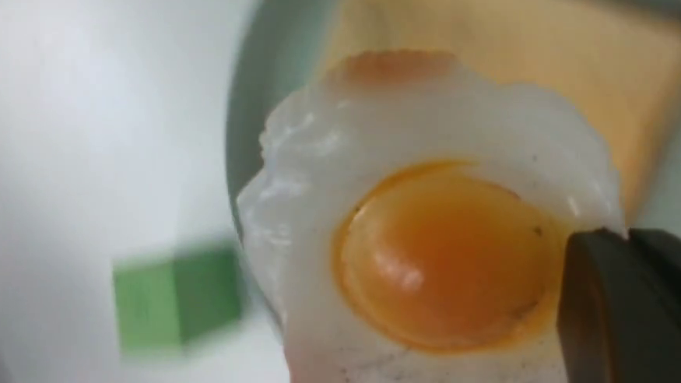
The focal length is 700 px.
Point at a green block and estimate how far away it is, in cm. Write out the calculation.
Pixel: (179, 292)
Opposite edges: (116, 309), (242, 289)
Size in the image = √((242 − 116)² + (309 − 289)²) = 128 px
Actual size ≈ 5.1 cm
Distance from the camera = focal length × actual size ÷ size in the image = 700 × 5.1 ÷ 128 = 27.9 cm
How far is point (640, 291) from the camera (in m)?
0.087
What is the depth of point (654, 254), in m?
0.095
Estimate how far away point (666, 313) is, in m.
0.082
